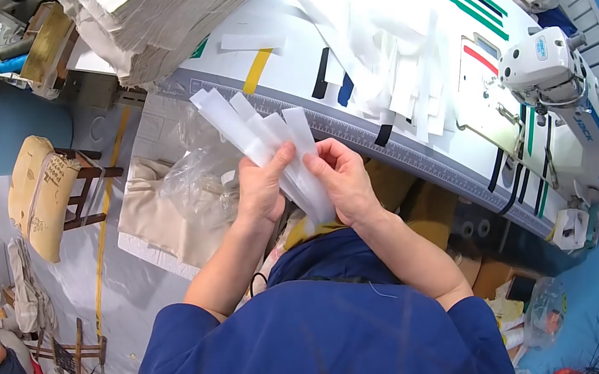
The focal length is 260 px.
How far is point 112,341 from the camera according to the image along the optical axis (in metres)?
1.037

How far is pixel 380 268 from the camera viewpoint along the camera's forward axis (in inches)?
15.03

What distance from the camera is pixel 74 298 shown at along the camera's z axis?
3.346 ft

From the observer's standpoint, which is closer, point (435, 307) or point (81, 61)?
point (435, 307)

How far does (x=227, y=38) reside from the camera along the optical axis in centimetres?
33.8

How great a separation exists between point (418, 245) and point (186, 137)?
0.613 meters

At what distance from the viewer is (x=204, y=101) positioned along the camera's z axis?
26.2 centimetres

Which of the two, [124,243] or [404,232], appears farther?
[124,243]

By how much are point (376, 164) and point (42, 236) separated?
1.076 m

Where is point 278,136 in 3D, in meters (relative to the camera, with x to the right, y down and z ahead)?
(-0.025, -0.064, 0.323)

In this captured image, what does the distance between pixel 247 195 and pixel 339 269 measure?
0.188m

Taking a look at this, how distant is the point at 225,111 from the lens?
277 millimetres

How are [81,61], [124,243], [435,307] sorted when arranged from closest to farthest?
[435,307] < [81,61] < [124,243]

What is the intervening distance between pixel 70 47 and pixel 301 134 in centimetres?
52.2

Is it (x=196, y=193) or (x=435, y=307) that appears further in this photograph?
(x=196, y=193)

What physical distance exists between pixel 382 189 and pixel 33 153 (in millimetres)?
1072

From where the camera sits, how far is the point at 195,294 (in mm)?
346

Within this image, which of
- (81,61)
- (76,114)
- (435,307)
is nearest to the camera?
(435,307)

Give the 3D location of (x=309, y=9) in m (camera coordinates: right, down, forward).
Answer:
(0.027, -0.273, 0.336)

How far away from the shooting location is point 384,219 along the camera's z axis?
1.032 feet

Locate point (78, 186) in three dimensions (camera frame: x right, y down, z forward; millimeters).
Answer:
(-1075, -2, 941)

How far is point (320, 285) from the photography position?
1.018 ft

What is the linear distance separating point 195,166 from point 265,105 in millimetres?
189
